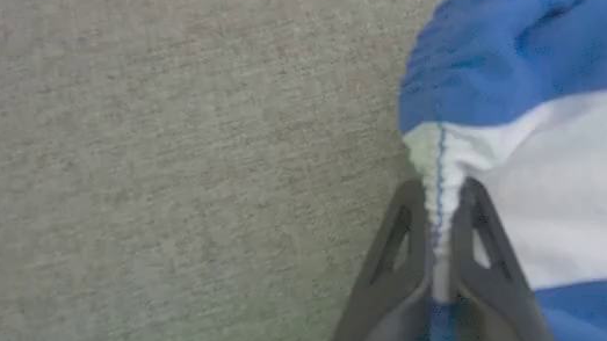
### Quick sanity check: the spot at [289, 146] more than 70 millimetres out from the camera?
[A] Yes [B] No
[A]

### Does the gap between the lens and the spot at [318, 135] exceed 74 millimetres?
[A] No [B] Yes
[B]

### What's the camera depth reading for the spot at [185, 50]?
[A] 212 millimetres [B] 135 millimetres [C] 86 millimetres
[B]

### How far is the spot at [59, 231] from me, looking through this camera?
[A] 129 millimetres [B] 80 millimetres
[A]

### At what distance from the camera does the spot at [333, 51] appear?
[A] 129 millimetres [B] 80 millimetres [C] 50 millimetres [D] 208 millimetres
[A]

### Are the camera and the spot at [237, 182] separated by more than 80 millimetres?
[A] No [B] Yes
[B]

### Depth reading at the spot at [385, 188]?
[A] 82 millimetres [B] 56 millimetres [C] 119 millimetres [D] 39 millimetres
[C]

